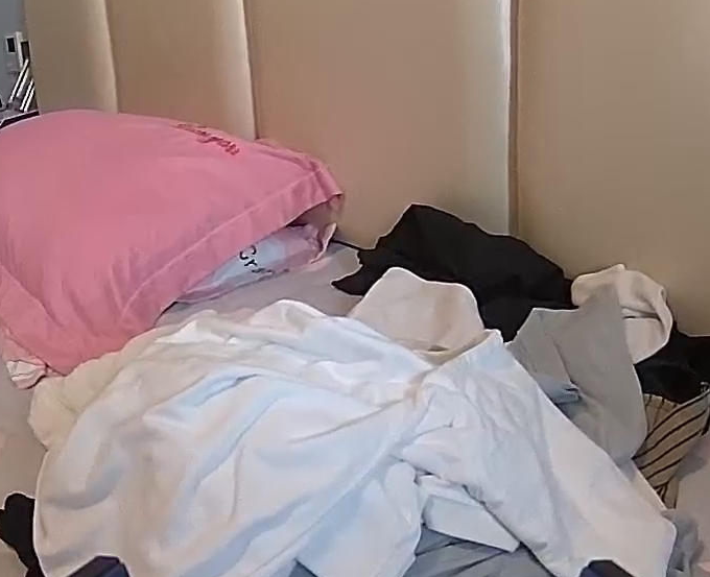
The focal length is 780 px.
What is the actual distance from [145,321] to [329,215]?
0.959ft

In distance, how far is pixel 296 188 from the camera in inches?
38.82

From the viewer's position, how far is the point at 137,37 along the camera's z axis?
1.289 m

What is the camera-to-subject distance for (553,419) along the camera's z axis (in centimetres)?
49.9

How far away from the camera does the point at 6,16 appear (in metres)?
1.980

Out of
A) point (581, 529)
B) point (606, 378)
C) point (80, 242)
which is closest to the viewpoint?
point (581, 529)

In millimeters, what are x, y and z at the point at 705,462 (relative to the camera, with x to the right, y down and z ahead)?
(282, 134, 573)

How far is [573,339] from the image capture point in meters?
0.658

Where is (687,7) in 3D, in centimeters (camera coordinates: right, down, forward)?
(28.0, -24.8, 59.9)

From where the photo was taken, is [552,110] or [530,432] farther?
[552,110]

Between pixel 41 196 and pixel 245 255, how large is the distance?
0.916ft

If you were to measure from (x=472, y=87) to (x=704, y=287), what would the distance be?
0.315 m

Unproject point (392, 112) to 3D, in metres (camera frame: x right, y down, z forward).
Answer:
(0.043, -0.207, 0.901)

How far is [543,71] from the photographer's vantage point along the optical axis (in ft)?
2.401

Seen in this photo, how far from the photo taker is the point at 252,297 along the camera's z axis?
36.60 inches

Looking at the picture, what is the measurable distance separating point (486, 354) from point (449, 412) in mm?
88

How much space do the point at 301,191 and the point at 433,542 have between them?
65.1cm

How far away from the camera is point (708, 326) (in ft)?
2.232

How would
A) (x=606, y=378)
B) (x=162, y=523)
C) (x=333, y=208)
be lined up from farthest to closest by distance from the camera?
(x=333, y=208) > (x=606, y=378) > (x=162, y=523)

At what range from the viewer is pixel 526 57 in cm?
74.4

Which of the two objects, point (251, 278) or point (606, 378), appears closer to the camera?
point (606, 378)

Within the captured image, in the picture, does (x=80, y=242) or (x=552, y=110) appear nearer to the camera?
(x=552, y=110)

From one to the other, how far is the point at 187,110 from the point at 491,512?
38.51 inches
